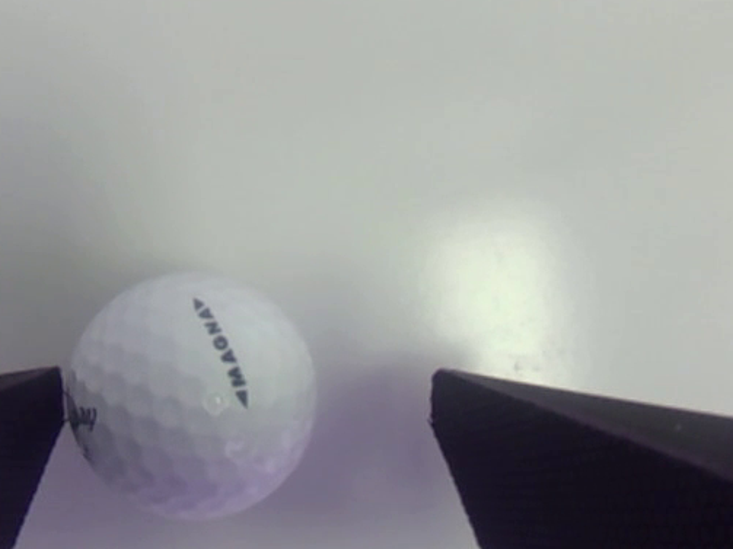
As the crow flies, the spot at pixel (x=2, y=80) to the ball at (x=191, y=393) is 9 centimeters.
The distance of the spot at pixel (x=522, y=184) from the spot at pixel (x=531, y=540) is about 8 centimeters.
Out of the spot at pixel (x=391, y=380) and the ball at (x=191, y=393), closest to the camera is the ball at (x=191, y=393).
Comparing the spot at pixel (x=21, y=104) with the spot at pixel (x=531, y=540), the nearer to the camera is the spot at pixel (x=531, y=540).
The estimated depth of the spot at pixel (x=2, y=80) from the camera is 13 centimeters.
